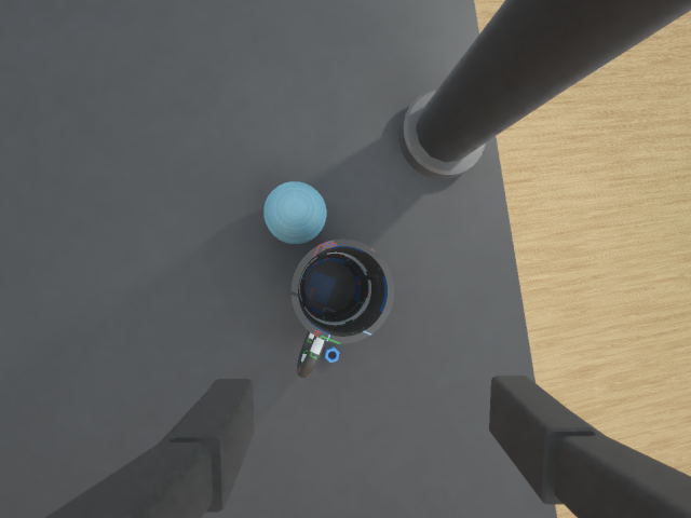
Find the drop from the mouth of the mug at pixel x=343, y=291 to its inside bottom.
About 9.8 cm.
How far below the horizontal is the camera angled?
About 81 degrees.
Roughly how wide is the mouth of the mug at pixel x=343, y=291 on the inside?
About 6.5 cm.
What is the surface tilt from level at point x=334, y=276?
About 0 degrees.
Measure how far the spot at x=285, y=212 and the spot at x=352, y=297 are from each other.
About 11.3 cm.
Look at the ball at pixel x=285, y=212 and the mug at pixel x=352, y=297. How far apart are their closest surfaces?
About 1.4 cm.
